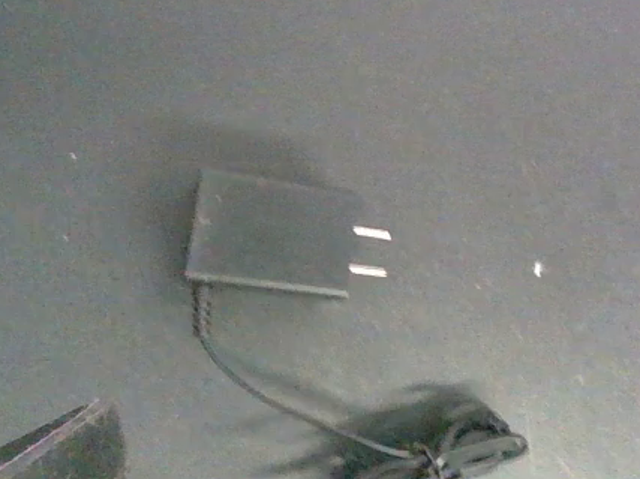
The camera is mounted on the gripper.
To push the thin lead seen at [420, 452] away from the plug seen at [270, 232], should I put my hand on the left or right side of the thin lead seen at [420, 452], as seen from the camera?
left

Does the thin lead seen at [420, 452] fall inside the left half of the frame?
no

